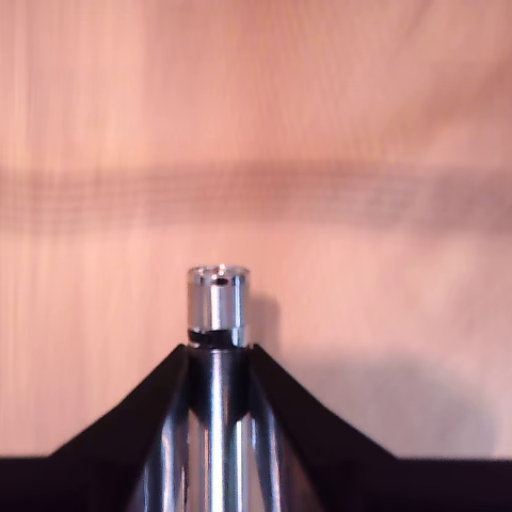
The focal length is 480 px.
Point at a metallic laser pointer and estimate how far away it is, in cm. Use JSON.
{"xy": [217, 305], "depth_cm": 11.0}
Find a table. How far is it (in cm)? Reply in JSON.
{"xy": [22, 129], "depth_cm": 17.3}
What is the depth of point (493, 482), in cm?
5.4
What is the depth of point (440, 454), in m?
0.18
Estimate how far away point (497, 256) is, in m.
0.18
